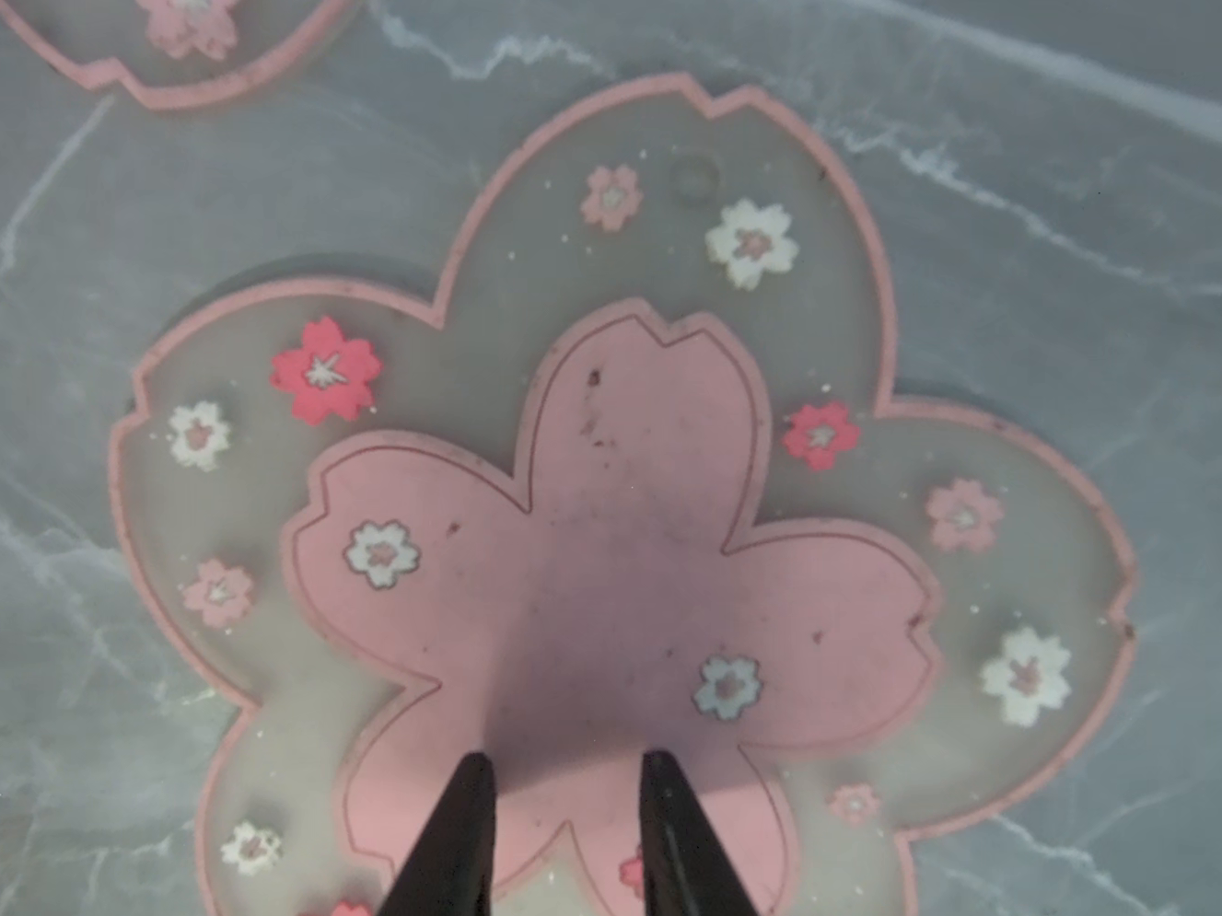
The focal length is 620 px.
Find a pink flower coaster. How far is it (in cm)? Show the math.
Pixel: (564, 560)
Edges: (197, 841), (987, 414)
Apparent size = √((987 - 197)² + (841 - 414)²) = 898 px
Physical size ≈ 14.6 cm
Distance from the camera = focal length · physical size / apparent size = 620 · 14.6 / 898 = 10.1 cm
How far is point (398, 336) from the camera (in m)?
0.09
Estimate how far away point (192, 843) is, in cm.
10.8
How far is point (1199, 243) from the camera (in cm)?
8.9
